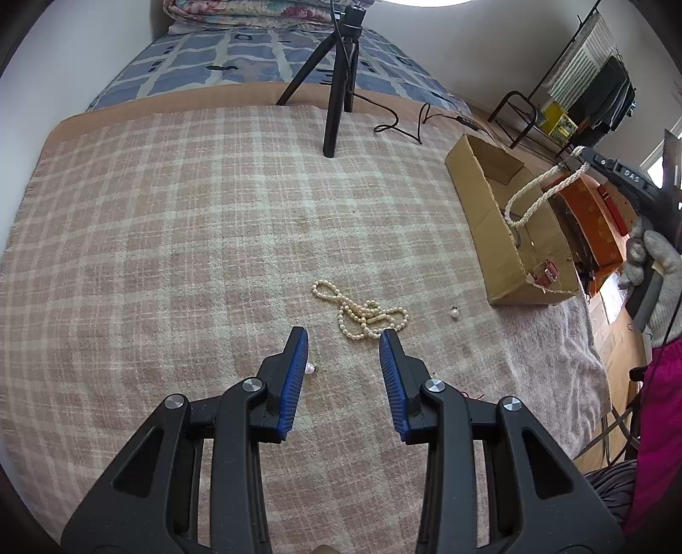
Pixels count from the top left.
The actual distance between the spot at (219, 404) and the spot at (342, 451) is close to 15.0 centimetres.
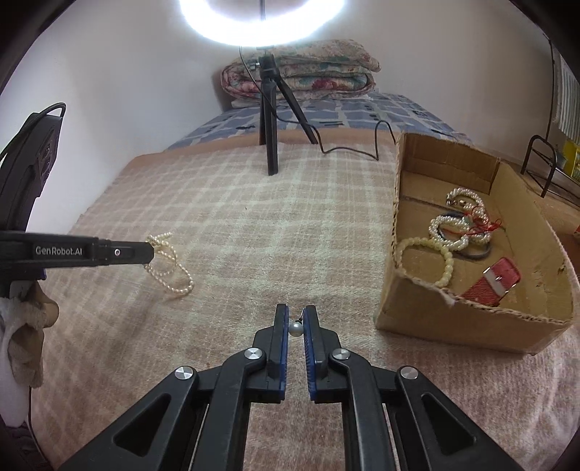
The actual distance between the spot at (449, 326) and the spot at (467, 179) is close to 26.0 centimetres.
